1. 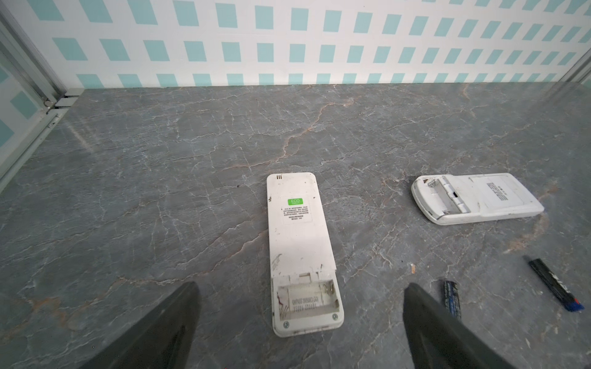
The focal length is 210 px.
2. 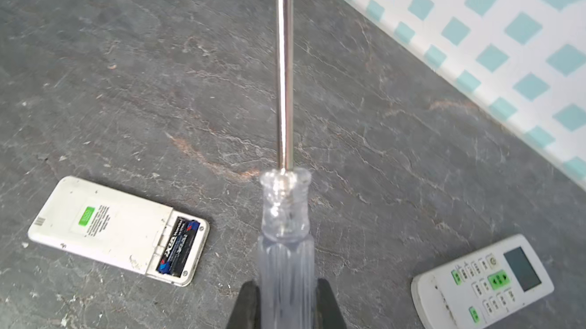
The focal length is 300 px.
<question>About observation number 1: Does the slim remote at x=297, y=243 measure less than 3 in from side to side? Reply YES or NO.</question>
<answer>YES</answer>
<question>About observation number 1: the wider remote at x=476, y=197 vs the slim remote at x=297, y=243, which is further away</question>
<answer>the wider remote</answer>
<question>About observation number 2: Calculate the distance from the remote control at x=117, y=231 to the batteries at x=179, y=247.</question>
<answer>roughly 2.1 in</answer>
